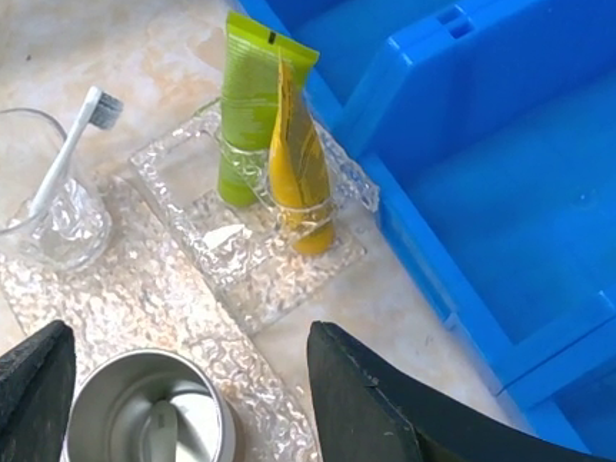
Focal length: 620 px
Less than 75 cm from the camera: is that where point (382, 103) is? Return a boolean. true
distance point (382, 103) and point (585, 336)
Use centimeters. Number only. 14.2
the depth at point (277, 9)? Use centimeters. Number only. 44.2
From this vantage point, how far off is point (16, 241)? Use centimeters. Number only. 33.3
Camera distance of point (393, 399)? Use centimeters. Number only. 9.7
